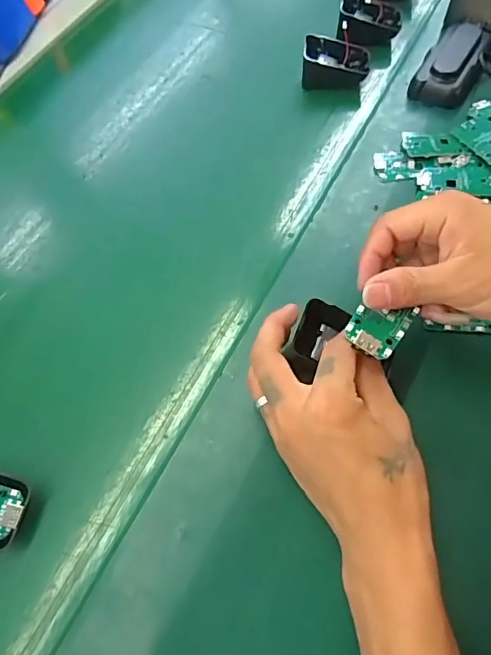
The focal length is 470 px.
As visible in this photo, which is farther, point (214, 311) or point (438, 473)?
point (214, 311)

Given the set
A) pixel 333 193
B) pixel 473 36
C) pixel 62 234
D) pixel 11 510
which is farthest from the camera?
pixel 62 234

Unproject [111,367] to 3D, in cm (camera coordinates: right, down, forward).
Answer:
(-15.4, 4.3, 53.8)

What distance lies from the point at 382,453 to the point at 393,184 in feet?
0.822

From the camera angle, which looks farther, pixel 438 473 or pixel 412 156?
pixel 412 156

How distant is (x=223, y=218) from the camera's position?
0.529 m

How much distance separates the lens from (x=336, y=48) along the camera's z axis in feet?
1.517

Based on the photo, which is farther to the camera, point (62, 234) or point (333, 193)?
point (62, 234)

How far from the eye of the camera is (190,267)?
54.9 centimetres

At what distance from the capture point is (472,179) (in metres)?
0.394

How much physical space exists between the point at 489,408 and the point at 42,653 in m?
0.327

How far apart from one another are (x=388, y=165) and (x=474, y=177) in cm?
7.1

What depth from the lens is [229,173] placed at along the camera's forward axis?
508 mm

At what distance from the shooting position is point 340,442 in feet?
0.823

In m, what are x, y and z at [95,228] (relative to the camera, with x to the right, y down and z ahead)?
(-0.175, -0.116, 0.531)

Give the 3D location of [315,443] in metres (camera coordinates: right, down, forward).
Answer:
(0.036, 0.060, 0.255)

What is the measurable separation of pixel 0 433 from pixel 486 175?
0.517 metres

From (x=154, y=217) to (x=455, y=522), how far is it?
0.408m

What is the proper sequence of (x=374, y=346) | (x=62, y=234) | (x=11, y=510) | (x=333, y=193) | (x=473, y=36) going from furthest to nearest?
(x=62, y=234) → (x=473, y=36) → (x=333, y=193) → (x=11, y=510) → (x=374, y=346)

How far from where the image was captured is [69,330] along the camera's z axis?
1.754 feet

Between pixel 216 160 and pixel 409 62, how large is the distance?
22.6cm

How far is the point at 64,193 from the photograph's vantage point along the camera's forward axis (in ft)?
1.799

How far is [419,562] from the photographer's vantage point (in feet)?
0.790
